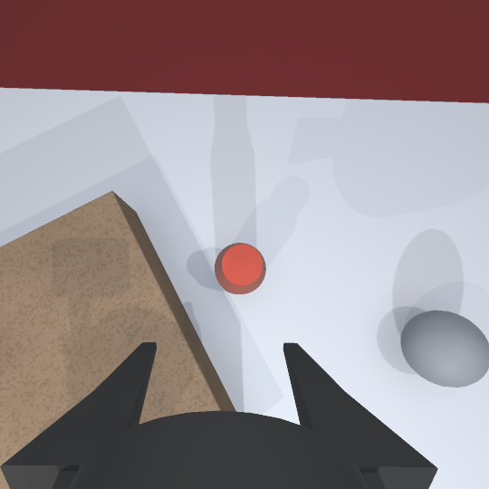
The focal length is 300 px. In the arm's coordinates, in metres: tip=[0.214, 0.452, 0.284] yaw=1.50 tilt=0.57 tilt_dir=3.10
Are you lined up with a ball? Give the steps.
Ball: pixel (445, 349)
Spot straight below the gripper: (223, 315)
Error right in the image ≈ 0.185 m
Error up in the image ≈ -0.021 m
Image right, in the arm's axes = (cos(yaw), sin(yaw)) = (cos(1.50), sin(1.50)) = (0.071, 0.997)
Image up, in the arm's axes = (-sin(yaw), cos(yaw)) = (-0.997, 0.071)
Move = error right · image right + error up · image up = 0.185 · (0.071, 0.997) + (-0.021) · (-0.997, 0.071) = (0.034, 0.183) m
Goal = tip + move = (0.214, 0.452) + (0.034, 0.183) = (0.248, 0.635) m
Length of the move = √(0.034² + 0.183²) = 0.186 m
Lined up (within 0.02 m)? 0.186 ≥ 0.02, so no
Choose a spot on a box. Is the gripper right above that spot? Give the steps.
Box: pixel (56, 333)
Spot straight below the gripper: (223, 315)
Error right in the image ≈ -0.137 m
Error up in the image ≈ -0.010 m
Image right, in the arm's axes = (cos(yaw), sin(yaw)) = (cos(1.50), sin(1.50)) = (0.071, 0.997)
Image up, in the arm's axes = (-sin(yaw), cos(yaw)) = (-0.997, 0.071)
Move = error right · image right + error up · image up = -0.137 · (0.071, 0.997) + (-0.010) · (-0.997, 0.071) = (0.000, -0.137) m
Goal = tip + move = (0.214, 0.452) + (0.000, -0.137) = (0.214, 0.315) m
Length of the move = √(0.000² + (-0.137)²) = 0.137 m
Lined up (within 0.02 m)? 0.137 ≥ 0.02, so no
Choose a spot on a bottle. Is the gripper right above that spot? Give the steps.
Bottle: pixel (240, 268)
Spot straight below the gripper: (223, 315)
Error right in the image ≈ 0.013 m
Error up in the image ≈ 0.042 m
Image right, in the arm's axes = (cos(yaw), sin(yaw)) = (cos(1.50), sin(1.50)) = (0.071, 0.997)
Image up, in the arm's axes = (-sin(yaw), cos(yaw)) = (-0.997, 0.071)
Move = error right · image right + error up · image up = 0.013 · (0.071, 0.997) + 0.042 · (-0.997, 0.071) = (-0.041, 0.016) m
Goal = tip + move = (0.214, 0.452) + (-0.041, 0.016) = (0.173, 0.468) m
Length of the move = √((-0.041)² + 0.016²) = 0.044 m
Lined up (within 0.02 m)? 0.044 ≥ 0.02, so no
